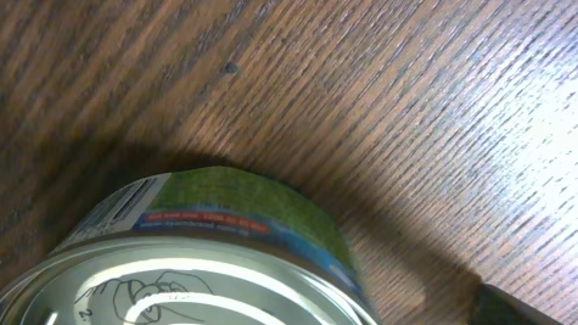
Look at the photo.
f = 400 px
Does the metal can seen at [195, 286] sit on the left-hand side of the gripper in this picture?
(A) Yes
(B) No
(A) Yes
